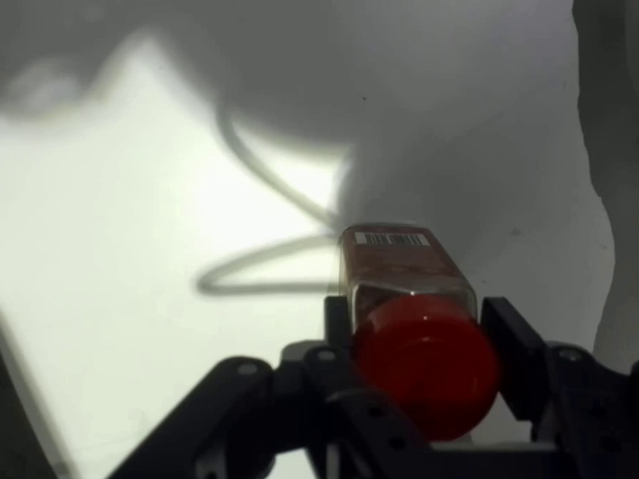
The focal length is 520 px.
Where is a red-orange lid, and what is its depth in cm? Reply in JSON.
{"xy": [425, 358], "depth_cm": 14.6}
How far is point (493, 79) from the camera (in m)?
0.233
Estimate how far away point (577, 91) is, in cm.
23.0
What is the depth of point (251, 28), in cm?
24.0
